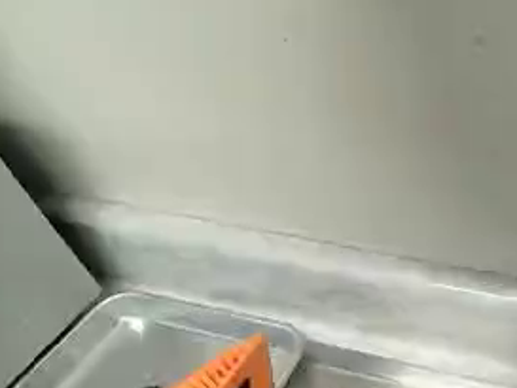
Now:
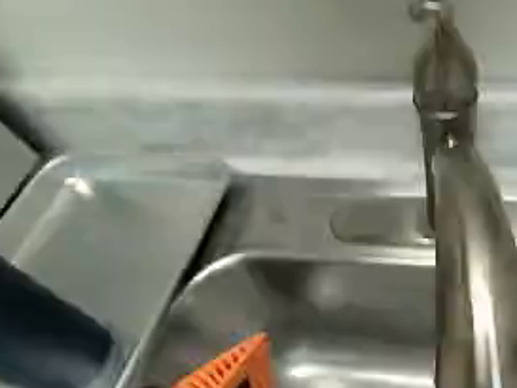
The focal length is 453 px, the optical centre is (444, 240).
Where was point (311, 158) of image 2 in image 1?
[391, 335]
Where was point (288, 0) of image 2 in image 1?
[416, 194]
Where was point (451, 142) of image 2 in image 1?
out of view
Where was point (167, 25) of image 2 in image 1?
[279, 191]
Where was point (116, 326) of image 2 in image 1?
out of view
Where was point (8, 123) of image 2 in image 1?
[78, 246]
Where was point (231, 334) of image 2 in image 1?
out of view
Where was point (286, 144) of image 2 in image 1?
[368, 319]
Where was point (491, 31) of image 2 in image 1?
out of view
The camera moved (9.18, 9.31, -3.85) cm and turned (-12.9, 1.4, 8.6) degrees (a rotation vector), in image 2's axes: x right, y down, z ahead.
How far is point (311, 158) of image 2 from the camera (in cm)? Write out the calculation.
Match in image 1: (391, 335)
Lens distortion: small
Without the rotation = (391, 335) rotated by (12.9, -1.4, -8.6) degrees = (388, 240)
Shift in y = 240 - 158 = 82 px
Pixels from centre = 240 - 240 = 0 px
Depth = (focal length * move down - pixels from centre * move ahead) / shift = (453 * 9.31 - 0 * (-3.85)) / 82 = (4217.43 - 0) / 82 = 4217.43 / 82 = 51.4 cm
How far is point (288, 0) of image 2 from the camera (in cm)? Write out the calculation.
Match in image 1: (416, 194)
Lens distortion: small
Without the rotation = (416, 194) rotated by (12.9, -1.4, -8.6) degrees = (388, 93)
Shift in x = 388 - 288 = 100 px
Pixels from centre = 388 - 444 = -56 px
Depth = (focal length * move right - pixels from centre * move ahead) / shift = (453 * 9.18 - (-56) * (-3.85)) / 100 = (4158.54 - 215.6) / 100 = 3942.94 / 100 = 39.4 cm
